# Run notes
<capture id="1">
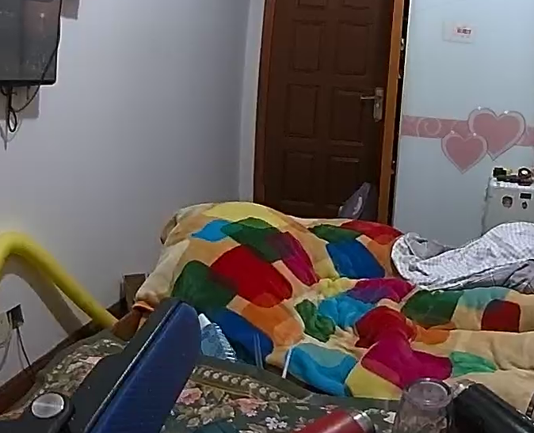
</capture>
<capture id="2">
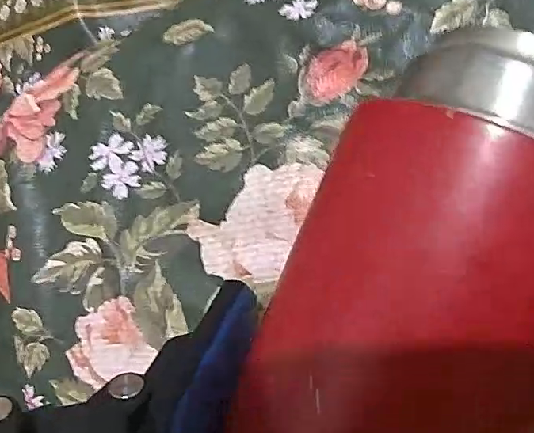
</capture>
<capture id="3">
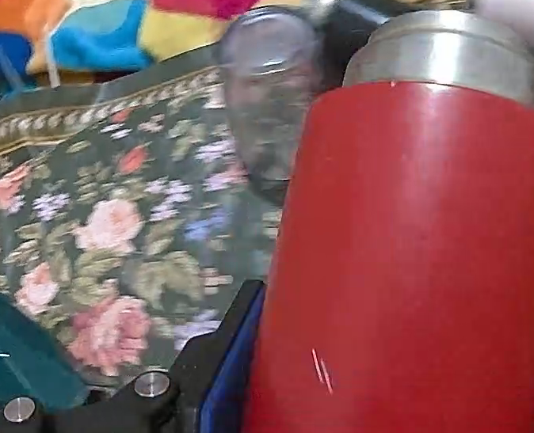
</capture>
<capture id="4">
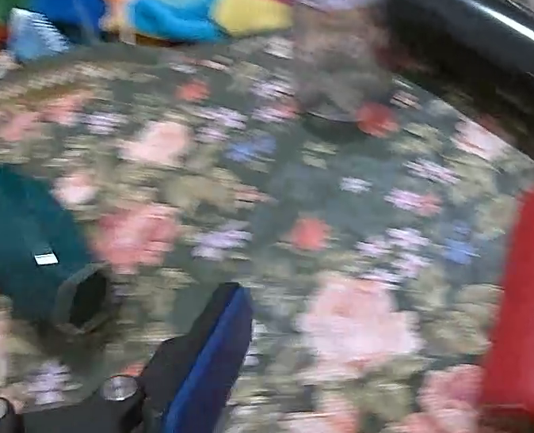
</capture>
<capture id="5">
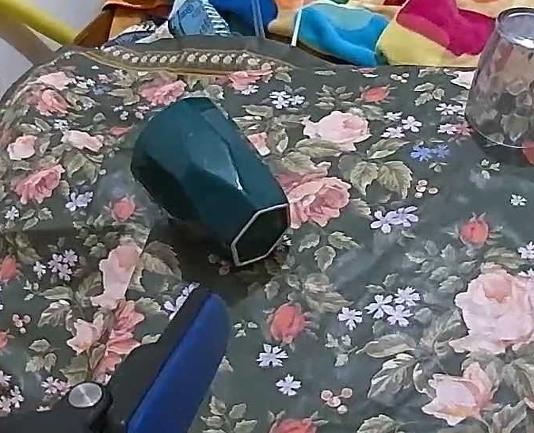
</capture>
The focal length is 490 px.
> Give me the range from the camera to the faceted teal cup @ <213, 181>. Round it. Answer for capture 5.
0.3 m
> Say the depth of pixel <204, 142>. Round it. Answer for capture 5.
0.3 m
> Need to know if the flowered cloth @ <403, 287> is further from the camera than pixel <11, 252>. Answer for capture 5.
no
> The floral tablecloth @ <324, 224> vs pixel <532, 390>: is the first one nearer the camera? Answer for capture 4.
no
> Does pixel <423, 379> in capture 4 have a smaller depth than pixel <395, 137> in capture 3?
no
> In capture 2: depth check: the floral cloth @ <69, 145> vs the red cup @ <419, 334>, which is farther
the floral cloth
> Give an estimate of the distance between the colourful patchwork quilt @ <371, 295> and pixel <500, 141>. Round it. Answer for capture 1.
1.5 m
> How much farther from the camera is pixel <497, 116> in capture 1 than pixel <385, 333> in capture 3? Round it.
2.1 m
